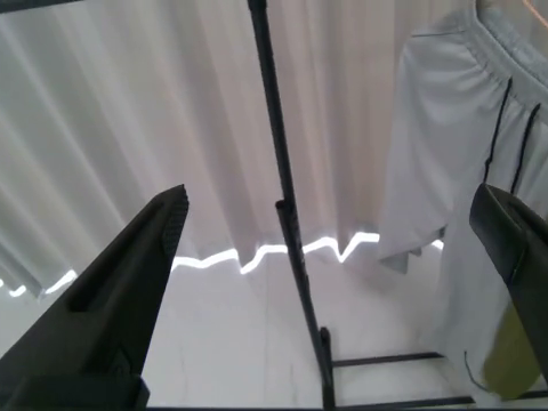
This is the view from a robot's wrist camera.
What depth does the camera see the point at x=296, y=142 at, in feet? Reply in plain English.
Answer: Somewhere near 4.3 feet.
The point at x=474, y=26 and the point at x=365, y=26: how much farther off is the second one, in feet? Reply in plain English.
Answer: 1.8 feet farther.
Judging from the image, how far is the point at x=474, y=26 from the point at x=377, y=316, in feet? Reply in plain English.
Answer: Estimated: 3.3 feet.
What's the straight distance from the point at x=47, y=291 over to the point at x=339, y=249, in feet? Reply in plain English.
Answer: About 4.2 feet apart.
From where the camera is, is the point at x=377, y=316 the more distant one compared to the point at x=220, y=273? Yes or no?
Answer: no
Say the depth of the point at x=47, y=291. Report lengths in feet. Reply in plain English.
Answer: That's 5.5 feet.
Calculate the distance from the point at x=220, y=273 to the point at x=365, y=26. Report lengths in feet. Reply in plain English.
Answer: They're about 3.5 feet apart.
